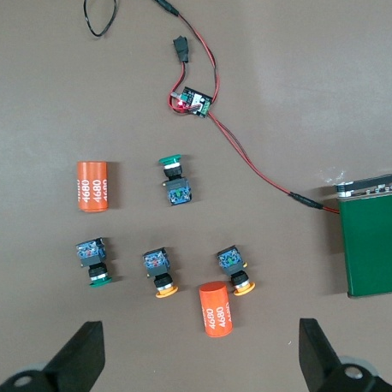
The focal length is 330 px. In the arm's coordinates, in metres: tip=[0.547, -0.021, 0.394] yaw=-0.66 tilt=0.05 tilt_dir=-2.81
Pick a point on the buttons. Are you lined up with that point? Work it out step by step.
Buttons: pixel (172, 180)
Spot straight below the gripper: (225, 206)
Error right in the image ~ -0.086 m
Error up in the image ~ 0.049 m
Image right, in the arm's axes = (cos(yaw), sin(yaw)) = (cos(-0.66), sin(-0.66)) = (0.790, -0.613)
Image up, in the arm's axes = (-sin(yaw), cos(yaw)) = (0.613, 0.790)
Move = error right * image right + error up * image up = -0.086 * (0.790, -0.613) + 0.049 * (0.613, 0.790) = (-0.038, 0.091) m
Target = tip + move = (0.547, -0.021) + (-0.038, 0.091) = (0.509, 0.070) m
Length of the move = sqrt((-0.038)**2 + 0.091**2) = 0.099 m
Lined up (within 0.02 m)? 0.099 >= 0.02, so no
